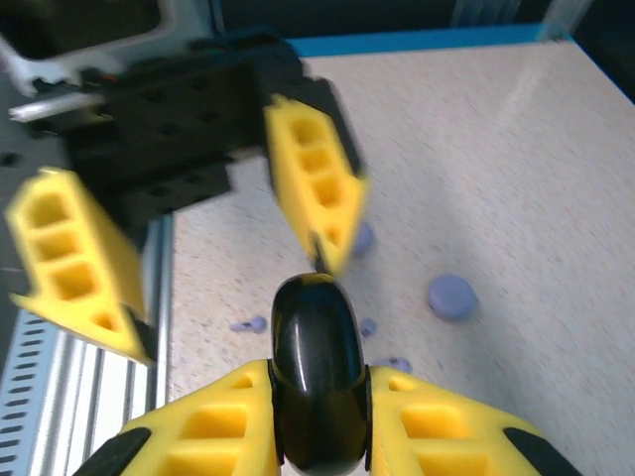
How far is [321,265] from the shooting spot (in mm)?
130

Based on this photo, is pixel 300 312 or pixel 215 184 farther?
pixel 215 184

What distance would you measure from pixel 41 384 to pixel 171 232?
19.0 centimetres

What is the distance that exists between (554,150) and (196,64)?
0.559 metres

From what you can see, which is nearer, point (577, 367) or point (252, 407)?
point (252, 407)

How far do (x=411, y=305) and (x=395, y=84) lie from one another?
381mm

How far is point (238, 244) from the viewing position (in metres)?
0.440

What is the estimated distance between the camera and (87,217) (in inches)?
4.53

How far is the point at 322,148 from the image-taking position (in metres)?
0.134

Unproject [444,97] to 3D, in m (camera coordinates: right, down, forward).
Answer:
(0.195, -0.225, 0.603)

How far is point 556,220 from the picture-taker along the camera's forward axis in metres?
0.476

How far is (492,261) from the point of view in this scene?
17.36 inches

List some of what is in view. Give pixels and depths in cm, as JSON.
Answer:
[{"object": "lavender disc case", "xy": [451, 297], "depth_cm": 39.4}, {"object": "glossy black charging case", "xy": [316, 367], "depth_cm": 7.8}]

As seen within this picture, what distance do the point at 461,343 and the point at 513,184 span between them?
24.1 cm

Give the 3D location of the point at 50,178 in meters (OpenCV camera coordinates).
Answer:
(-0.081, -0.019, 0.116)

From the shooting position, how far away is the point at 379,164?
51.8 centimetres

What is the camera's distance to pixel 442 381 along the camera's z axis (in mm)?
366

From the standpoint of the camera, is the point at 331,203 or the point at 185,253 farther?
the point at 185,253
